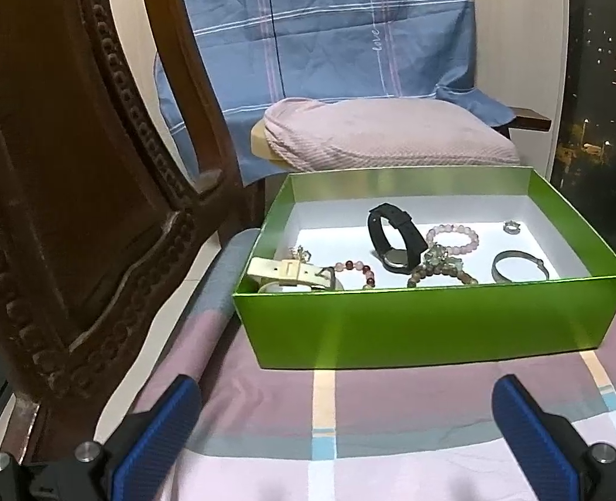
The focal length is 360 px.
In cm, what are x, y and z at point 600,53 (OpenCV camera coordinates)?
(87.0, -63.9, 70.3)

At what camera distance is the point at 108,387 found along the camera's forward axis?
171 millimetres

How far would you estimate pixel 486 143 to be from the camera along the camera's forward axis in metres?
0.416

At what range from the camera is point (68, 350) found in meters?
0.151

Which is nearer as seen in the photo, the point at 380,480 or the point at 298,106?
the point at 380,480

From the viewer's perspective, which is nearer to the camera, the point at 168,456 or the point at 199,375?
the point at 168,456

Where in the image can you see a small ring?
[511, 226]

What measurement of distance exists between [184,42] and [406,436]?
0.372 metres

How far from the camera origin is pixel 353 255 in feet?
1.193

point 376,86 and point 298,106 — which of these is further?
point 376,86

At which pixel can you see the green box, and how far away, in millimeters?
(432, 324), 212 millimeters

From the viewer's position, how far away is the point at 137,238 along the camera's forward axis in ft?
0.744

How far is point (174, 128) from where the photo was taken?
2.943 ft

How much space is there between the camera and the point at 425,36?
0.863 m

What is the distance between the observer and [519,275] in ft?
0.968

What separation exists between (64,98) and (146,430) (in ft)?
0.637

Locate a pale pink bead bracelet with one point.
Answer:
(452, 239)

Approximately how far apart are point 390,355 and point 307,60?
3.060ft

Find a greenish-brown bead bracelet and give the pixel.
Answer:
[441,269]

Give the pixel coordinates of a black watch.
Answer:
[394,242]

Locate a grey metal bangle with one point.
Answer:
[518, 266]

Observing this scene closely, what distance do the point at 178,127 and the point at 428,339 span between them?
892 millimetres

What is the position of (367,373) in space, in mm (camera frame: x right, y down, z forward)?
(41, 87, 241)
